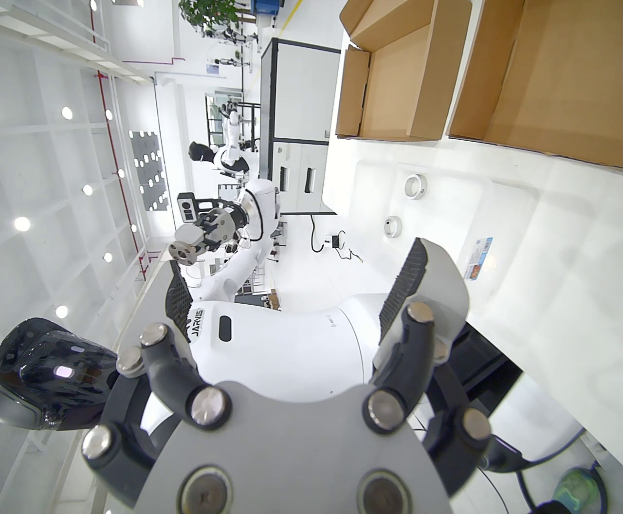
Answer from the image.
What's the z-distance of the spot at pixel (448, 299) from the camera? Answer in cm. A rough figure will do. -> 8 centimeters from the camera.
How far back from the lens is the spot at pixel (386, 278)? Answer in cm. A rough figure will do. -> It's 58 centimeters away.
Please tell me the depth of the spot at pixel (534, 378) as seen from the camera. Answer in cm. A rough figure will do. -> It's 27 centimeters away.
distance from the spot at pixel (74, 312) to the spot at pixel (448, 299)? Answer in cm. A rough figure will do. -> Somewhere around 540 centimeters.
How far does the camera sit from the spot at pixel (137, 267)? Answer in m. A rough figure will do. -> About 5.77 meters from the camera.
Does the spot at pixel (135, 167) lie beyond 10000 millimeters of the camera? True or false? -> False
